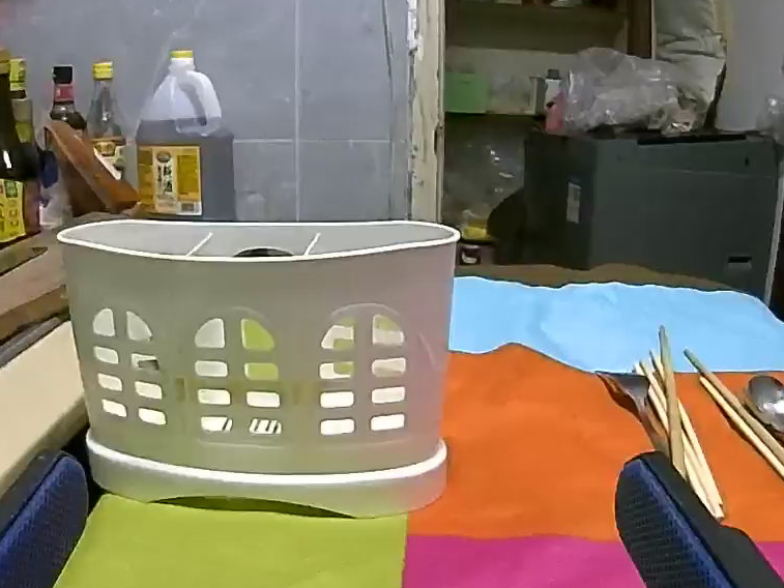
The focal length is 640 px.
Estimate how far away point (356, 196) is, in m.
0.915
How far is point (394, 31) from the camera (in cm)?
85.0
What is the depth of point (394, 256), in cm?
25.9
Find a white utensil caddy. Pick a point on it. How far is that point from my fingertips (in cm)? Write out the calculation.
Where the fingertips would meet: pixel (344, 440), depth ≈ 13.1 cm
White utensil caddy: pixel (259, 373), depth ≈ 26.8 cm
Ahead = object depth - fingertip depth = 26.8 - 13.1 = 13.7 cm
Right of the fingertips ≈ -3.7 cm
Down from the fingertips ≈ 0.7 cm
Straight-line distance = sqrt(ahead^2 + right^2 + down^2) = sqrt(13.7^2 + (-3.7)^2 + 0.7^2) = 14.2 cm
